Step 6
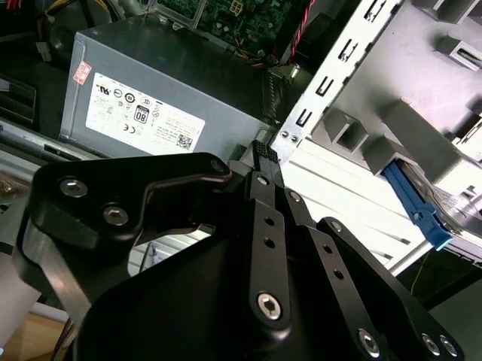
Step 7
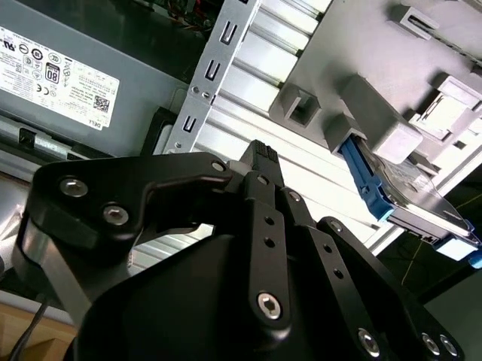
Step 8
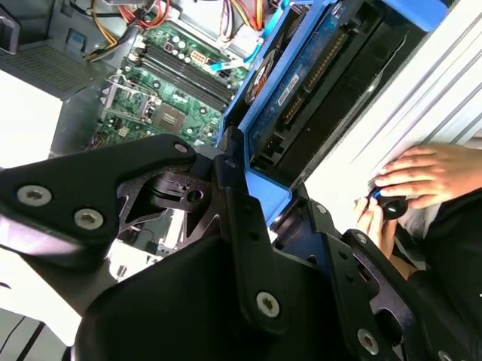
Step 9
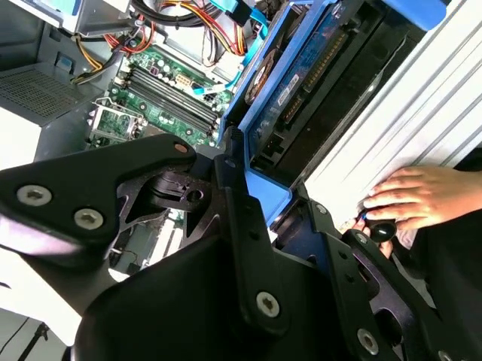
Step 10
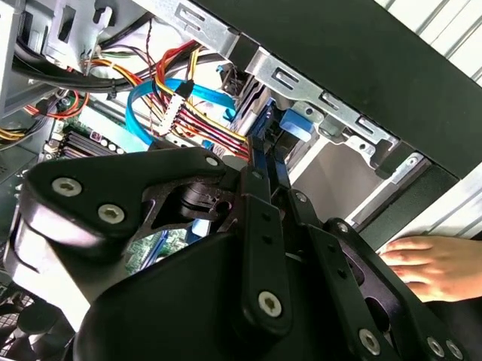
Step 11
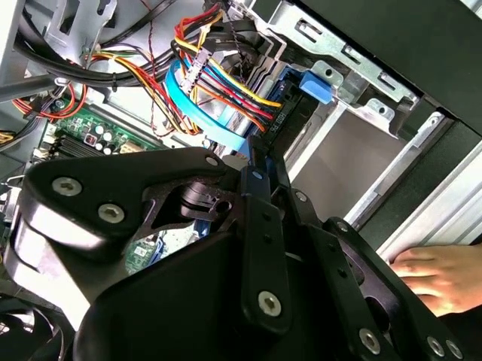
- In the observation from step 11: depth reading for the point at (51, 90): 10.4 inches
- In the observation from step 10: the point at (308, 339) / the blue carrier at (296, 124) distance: 4.0 inches
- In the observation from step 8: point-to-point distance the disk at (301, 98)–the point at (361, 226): 17.3 inches
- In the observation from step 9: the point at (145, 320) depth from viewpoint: 2.3 inches
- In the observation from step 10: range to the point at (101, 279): 2.7 inches
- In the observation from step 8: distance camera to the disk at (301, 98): 4.9 inches
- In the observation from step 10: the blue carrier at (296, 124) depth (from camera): 5.8 inches
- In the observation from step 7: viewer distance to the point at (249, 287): 2.6 inches
